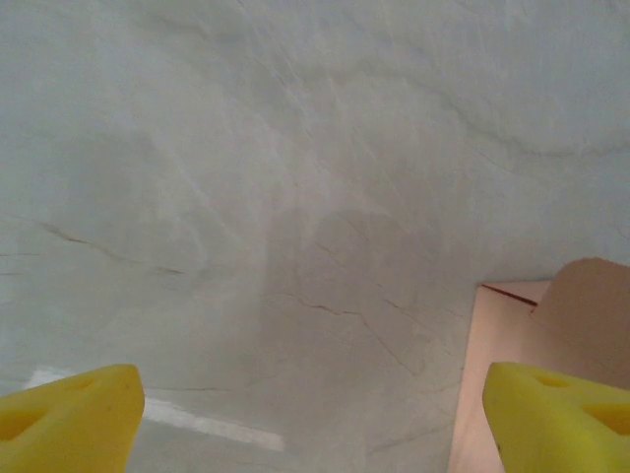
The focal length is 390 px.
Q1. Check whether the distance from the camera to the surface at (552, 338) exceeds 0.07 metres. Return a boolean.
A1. true

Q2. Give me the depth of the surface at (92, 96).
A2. 0.130 metres

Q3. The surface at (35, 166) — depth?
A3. 0.126 metres

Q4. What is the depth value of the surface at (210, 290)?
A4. 0.160 metres

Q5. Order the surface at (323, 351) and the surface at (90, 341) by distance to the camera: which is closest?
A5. the surface at (90, 341)

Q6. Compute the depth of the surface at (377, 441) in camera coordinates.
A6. 0.218 metres

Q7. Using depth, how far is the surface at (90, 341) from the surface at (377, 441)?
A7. 0.161 metres

